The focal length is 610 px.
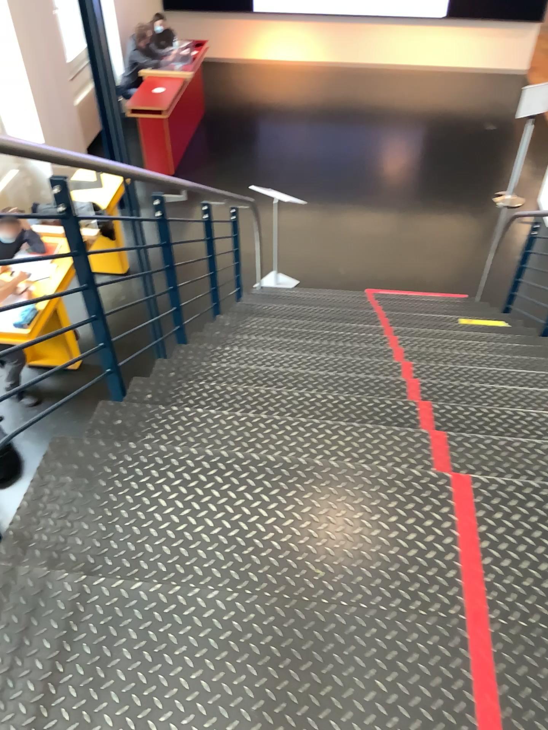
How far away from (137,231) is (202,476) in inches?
50.0

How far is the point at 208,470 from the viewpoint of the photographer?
172cm

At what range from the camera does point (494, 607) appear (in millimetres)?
1374

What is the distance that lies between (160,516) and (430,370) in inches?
66.4

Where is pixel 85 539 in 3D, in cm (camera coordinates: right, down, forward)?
(-46, 45, 150)

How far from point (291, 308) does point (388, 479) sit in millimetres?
2917

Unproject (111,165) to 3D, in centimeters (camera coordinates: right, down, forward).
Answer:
(-47, -56, 178)

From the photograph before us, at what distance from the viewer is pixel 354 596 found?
139 cm

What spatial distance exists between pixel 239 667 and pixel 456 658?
46 cm

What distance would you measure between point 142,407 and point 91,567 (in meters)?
0.84

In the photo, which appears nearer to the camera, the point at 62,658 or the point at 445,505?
the point at 62,658

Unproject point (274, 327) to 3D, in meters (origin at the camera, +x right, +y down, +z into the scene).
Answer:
(0.01, -0.18, 3.74)

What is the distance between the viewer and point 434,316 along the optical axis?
181 inches

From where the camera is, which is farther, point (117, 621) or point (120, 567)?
point (120, 567)

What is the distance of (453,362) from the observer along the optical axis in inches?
121

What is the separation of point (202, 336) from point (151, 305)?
625 mm

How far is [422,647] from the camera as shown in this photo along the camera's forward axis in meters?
1.30

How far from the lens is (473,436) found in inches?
80.4

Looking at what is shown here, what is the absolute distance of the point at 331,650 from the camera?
1296 millimetres

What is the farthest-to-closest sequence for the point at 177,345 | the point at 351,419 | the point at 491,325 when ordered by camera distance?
the point at 491,325
the point at 177,345
the point at 351,419

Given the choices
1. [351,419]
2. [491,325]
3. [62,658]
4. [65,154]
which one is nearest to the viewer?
[62,658]

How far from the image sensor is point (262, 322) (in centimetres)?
392

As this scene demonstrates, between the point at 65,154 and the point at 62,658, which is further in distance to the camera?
the point at 65,154
